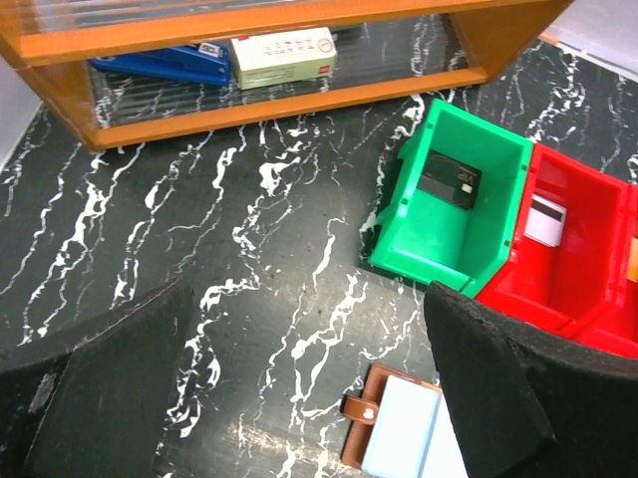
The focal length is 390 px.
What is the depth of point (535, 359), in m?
0.08
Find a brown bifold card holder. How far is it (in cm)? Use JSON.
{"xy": [362, 410], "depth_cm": 38.0}
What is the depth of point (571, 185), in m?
0.44
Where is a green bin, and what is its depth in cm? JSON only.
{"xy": [433, 239], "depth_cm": 45.2}
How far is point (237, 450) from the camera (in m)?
0.38
